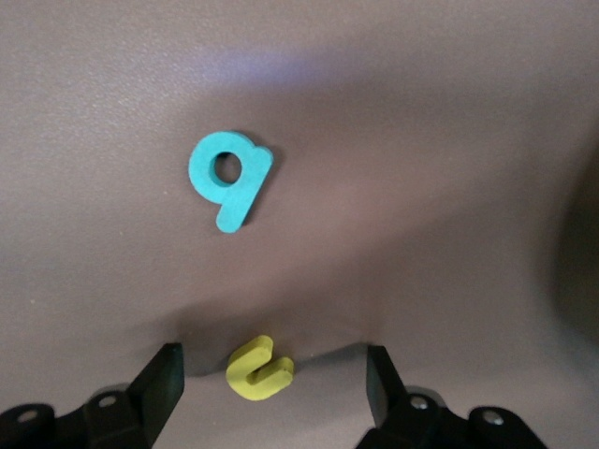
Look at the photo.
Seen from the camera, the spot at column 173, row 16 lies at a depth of 11.2 cm.
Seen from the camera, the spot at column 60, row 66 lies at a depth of 11.6 cm.
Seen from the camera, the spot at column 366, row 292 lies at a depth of 14.4 cm.
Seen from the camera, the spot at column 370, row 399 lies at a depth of 14.1 cm.
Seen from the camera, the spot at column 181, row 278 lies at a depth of 14.1 cm.
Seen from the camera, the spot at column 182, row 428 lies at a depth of 16.6 cm.
